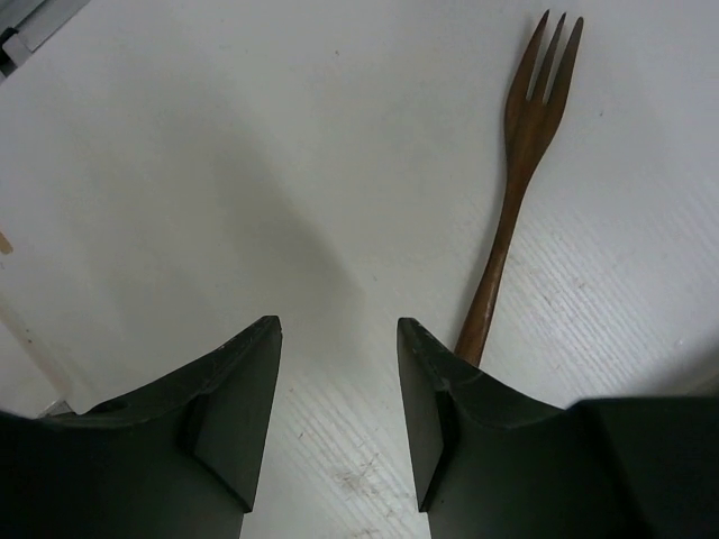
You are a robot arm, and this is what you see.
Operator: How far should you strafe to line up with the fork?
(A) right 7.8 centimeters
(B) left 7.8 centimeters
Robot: (A)
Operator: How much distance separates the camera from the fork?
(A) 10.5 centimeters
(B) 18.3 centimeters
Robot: (B)
